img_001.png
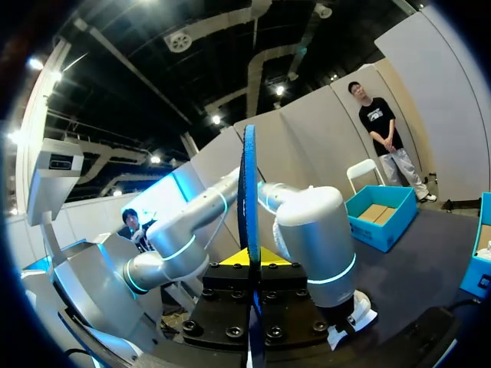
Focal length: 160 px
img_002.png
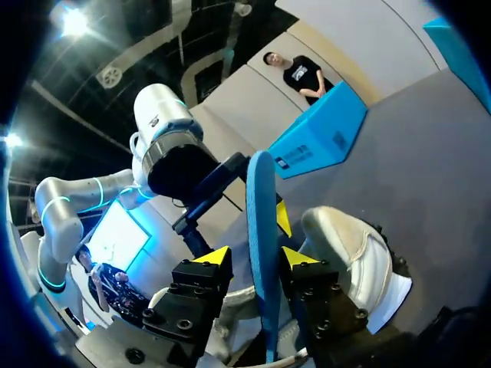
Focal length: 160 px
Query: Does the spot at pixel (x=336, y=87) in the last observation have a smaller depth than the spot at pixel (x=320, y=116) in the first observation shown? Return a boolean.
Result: true
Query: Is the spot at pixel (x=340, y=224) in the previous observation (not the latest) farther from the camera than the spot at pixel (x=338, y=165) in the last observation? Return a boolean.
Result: false
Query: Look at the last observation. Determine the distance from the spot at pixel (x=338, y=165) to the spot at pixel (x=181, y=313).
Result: 42 cm
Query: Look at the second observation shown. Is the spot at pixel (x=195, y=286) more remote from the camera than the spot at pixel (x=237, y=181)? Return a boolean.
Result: false
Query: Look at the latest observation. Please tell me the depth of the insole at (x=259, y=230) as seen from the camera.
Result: 9 cm
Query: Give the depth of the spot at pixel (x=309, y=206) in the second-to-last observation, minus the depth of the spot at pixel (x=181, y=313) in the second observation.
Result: 13 cm
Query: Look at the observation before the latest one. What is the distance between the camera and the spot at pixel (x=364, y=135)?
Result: 169 cm
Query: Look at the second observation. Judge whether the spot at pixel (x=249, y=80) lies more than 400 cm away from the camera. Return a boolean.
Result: false
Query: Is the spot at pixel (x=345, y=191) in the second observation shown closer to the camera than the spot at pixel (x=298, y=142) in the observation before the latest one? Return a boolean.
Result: true
